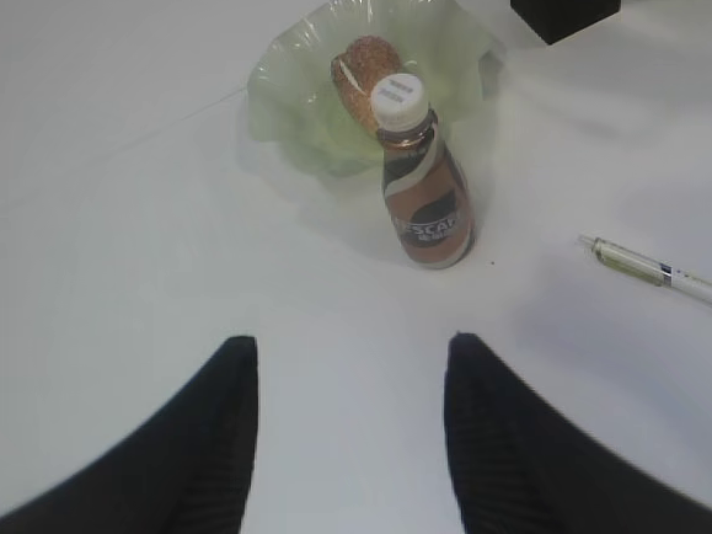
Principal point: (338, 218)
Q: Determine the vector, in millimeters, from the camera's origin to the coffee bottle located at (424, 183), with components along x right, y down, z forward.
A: 54, -22, 380
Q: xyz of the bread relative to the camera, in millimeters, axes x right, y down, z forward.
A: 25, -135, 512
